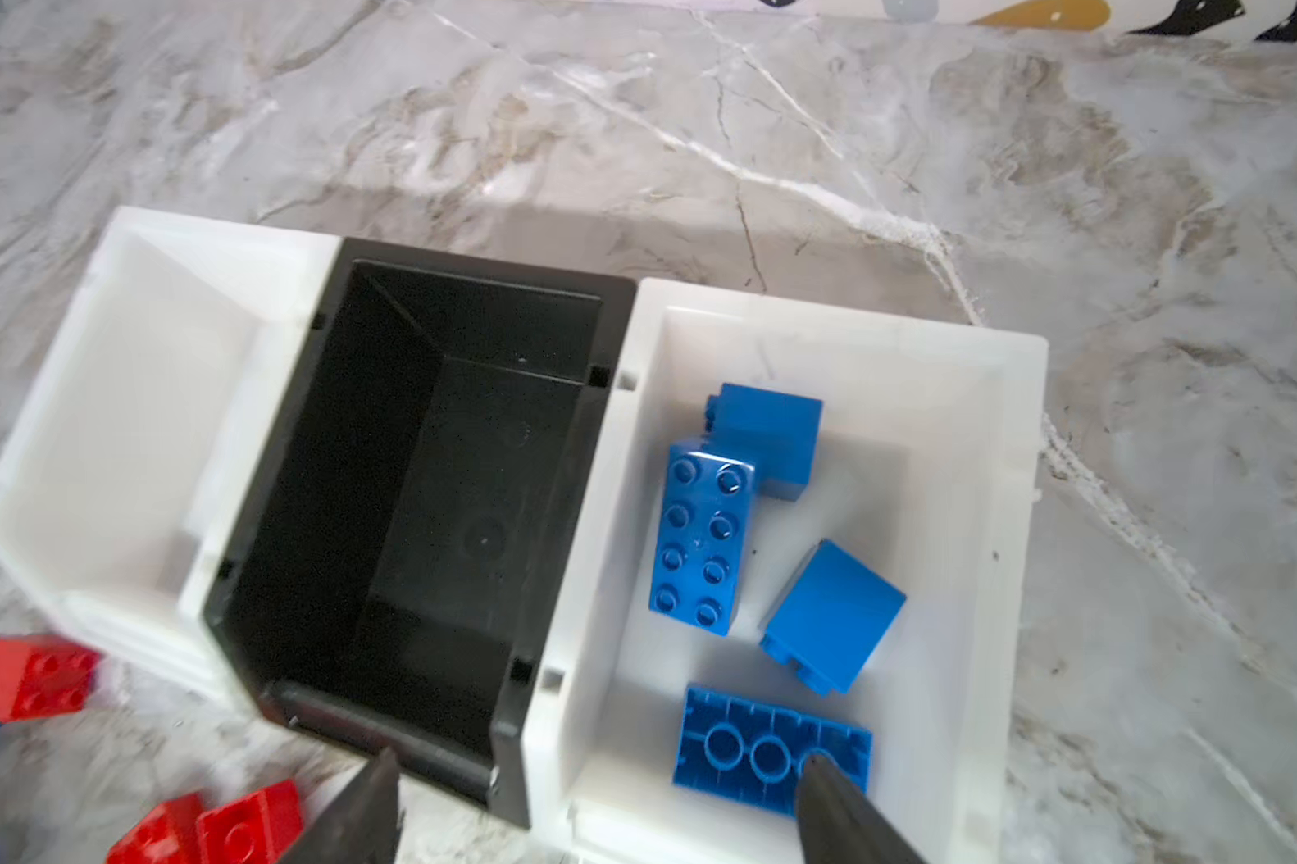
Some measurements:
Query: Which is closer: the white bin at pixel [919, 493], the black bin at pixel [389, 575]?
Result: the white bin
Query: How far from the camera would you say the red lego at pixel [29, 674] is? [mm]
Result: 258 mm
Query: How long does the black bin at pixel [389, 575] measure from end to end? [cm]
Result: 17.6 cm
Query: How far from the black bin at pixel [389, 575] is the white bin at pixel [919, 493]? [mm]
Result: 228 mm
